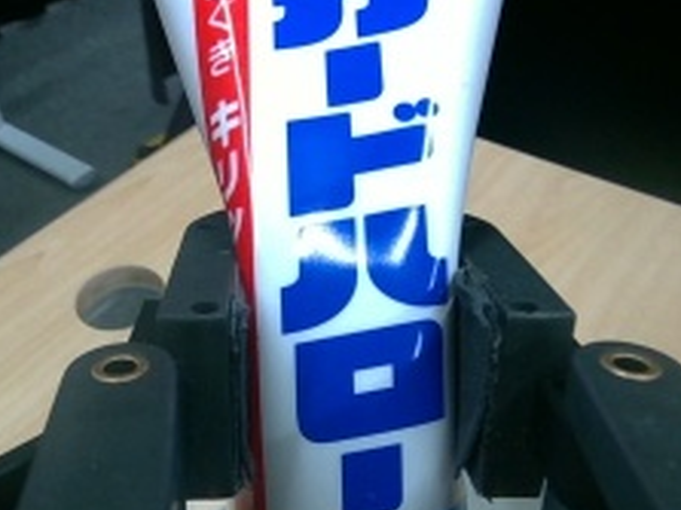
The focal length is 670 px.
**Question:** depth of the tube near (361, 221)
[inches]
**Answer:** It's roughly 3.6 in from the lens.

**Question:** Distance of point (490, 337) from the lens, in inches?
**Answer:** Roughly 3.3 in from the viewpoint.

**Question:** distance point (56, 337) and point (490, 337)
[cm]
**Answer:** About 31.1 cm.

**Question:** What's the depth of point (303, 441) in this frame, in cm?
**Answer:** Somewhere near 8.9 cm.

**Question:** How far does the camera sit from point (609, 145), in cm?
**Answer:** Roughly 68.3 cm.

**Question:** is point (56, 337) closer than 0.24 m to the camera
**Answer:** no

